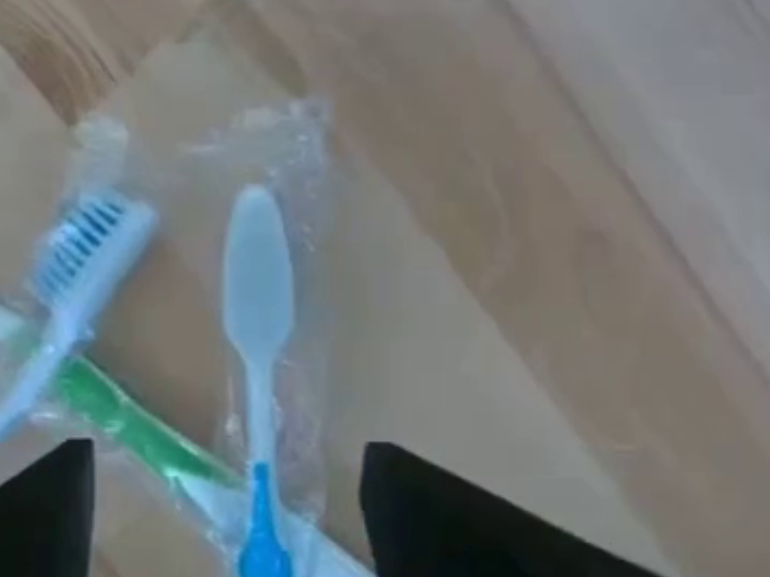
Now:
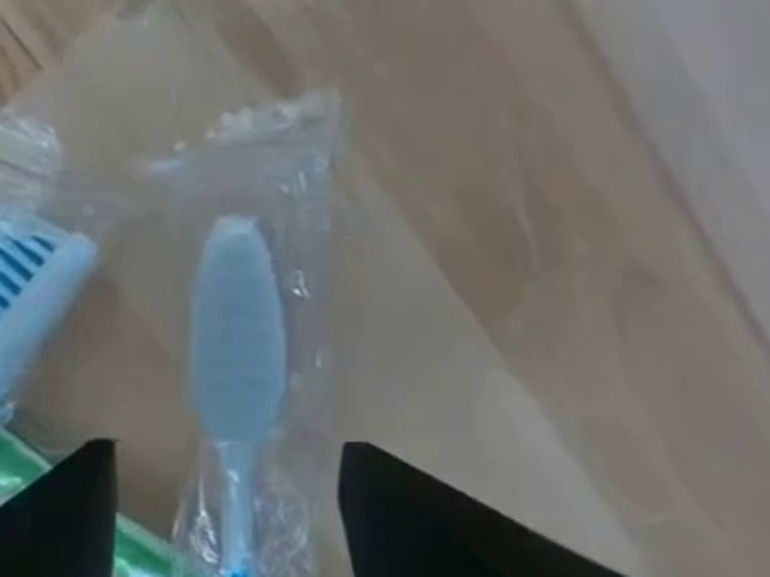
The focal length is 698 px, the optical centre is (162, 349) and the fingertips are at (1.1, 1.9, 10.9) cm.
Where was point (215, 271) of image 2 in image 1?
[241, 228]
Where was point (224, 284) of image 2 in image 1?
[247, 237]
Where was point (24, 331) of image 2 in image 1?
[102, 275]
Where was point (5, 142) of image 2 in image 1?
[89, 136]
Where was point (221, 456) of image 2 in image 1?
[248, 374]
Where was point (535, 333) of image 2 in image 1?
[504, 283]
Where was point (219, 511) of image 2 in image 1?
[245, 409]
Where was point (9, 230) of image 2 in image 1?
[92, 199]
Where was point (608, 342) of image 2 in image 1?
[568, 292]
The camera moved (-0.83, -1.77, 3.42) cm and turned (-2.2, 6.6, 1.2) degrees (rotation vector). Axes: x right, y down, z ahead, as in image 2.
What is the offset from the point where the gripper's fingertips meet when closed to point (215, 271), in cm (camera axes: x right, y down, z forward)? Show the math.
In image 1: (241, 228)
Lens distortion: small
Corrected for the turn = (241, 228) rotated by (2.2, -6.6, -1.2) degrees = (158, 200)
Disparity in y = 200 - 271 = -71 px
Pixels from centre = 200 - 349 = -149 px
Depth = (focal length * move down - pixels from centre * move ahead) / disparity = (698 * (-1.77) - (-149) * 3.42) / (-71) = (-1235.46 - (-509.58)) / (-71) = -725.88 / (-71) = 10.2 cm
Right of the camera = (x - centre x) * depth / focal length = (215 - 162) * 10.2 / 698 = 0.8 cm
Down from the camera = (y - centre y) * depth / focal length = (271 - 349) * 10.2 / 698 = -1.1 cm
Offset = (right, down, depth) - fingertips = (0.8, -1.1, 10.2) - (1.1, 1.9, 10.9) = (-0.3, -3.0, -0.7) cm
Would the fingertips close on that exact spot? no
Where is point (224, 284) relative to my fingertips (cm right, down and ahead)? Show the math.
In image 1: (247, 237)
Lens distortion: small
Corrected for the turn = (247, 237) rotated by (2.2, -6.6, -1.2) degrees = (164, 209)
Disparity in y = 209 - 284 = -75 px
Pixels from centre = 209 - 349 = -140 px
Depth = (focal length * move down - pixels from centre * move ahead) / disparity = (698 * (-1.77) - (-140) * 3.42) / (-75) = (-1235.46 - (-478.8)) / (-75) = -756.66 / (-75) = 10.1 cm
Right of the camera = (x - centre x) * depth / focal length = (224 - 162) * 10.1 / 698 = 0.9 cm
Down from the camera = (y - centre y) * depth / focal length = (284 - 349) * 10.1 / 698 = -0.9 cm
Offset = (right, down, depth) - fingertips = (0.9, -0.9, 10.1) - (1.1, 1.9, 10.9) = (-0.2, -2.8, -0.8) cm
Would the fingertips close on that exact spot? no
